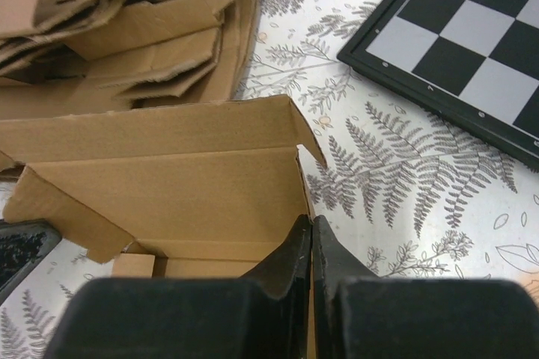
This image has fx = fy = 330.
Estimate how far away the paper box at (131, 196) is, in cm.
14.5
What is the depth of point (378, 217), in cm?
21.1
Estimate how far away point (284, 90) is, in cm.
25.3
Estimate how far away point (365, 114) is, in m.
0.23
